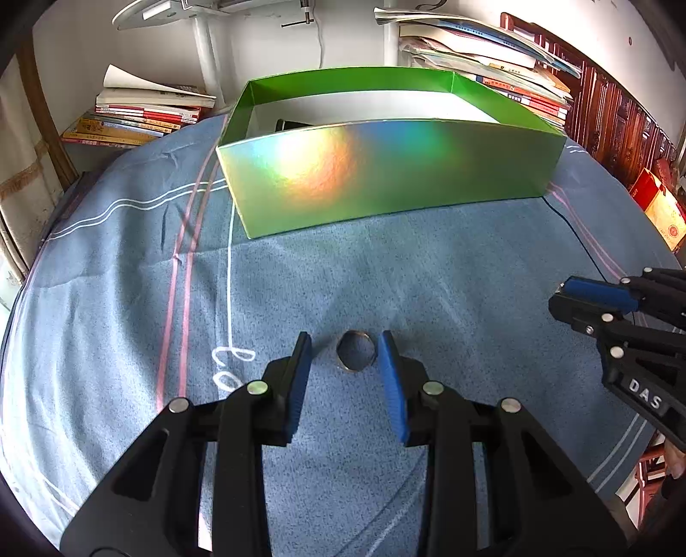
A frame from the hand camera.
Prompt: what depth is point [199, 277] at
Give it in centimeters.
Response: 15.8 cm

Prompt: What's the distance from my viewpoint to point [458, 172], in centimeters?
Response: 16.3 cm

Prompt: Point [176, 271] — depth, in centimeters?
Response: 16.2 cm

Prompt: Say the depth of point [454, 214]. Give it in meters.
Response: 0.186 m

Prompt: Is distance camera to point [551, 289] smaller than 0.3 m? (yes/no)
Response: yes

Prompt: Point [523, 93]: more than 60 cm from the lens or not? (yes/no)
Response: no

